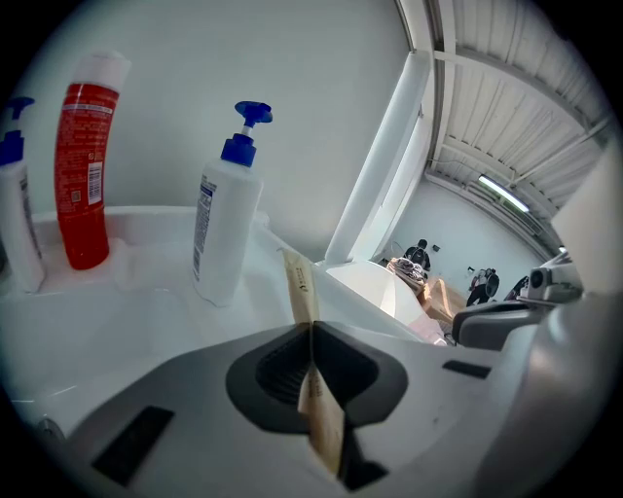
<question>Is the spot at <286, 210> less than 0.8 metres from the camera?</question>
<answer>Yes.</answer>
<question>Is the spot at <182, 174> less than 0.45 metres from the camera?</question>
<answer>Yes.</answer>
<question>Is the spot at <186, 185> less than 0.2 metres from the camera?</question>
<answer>No.</answer>
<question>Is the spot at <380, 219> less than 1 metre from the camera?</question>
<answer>No.</answer>
